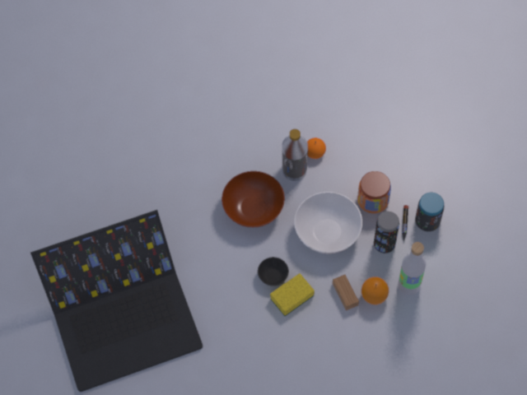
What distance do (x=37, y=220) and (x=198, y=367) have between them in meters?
0.621

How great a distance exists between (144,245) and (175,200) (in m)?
0.232

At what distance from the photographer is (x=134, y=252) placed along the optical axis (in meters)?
3.063

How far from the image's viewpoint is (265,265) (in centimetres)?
314.1

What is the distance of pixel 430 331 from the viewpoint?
3.061 meters

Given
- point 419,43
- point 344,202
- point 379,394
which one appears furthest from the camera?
point 419,43

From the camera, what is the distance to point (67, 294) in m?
3.067

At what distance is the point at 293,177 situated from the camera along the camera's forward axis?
128.10 inches

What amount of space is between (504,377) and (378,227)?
1.625 feet

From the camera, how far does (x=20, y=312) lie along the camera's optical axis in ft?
10.192

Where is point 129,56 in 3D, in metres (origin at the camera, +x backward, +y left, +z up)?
(-3.475, 0.393, 0.415)

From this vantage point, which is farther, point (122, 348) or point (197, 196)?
point (197, 196)

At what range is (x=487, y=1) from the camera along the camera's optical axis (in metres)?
3.543

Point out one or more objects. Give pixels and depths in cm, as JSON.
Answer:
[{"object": "jar", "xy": [386, 232], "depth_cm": 305.4}]

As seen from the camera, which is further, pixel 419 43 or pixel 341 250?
pixel 419 43

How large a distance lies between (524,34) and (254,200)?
0.964 meters

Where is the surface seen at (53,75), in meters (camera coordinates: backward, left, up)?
(-3.449, 0.611, 0.356)

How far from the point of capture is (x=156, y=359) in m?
3.027
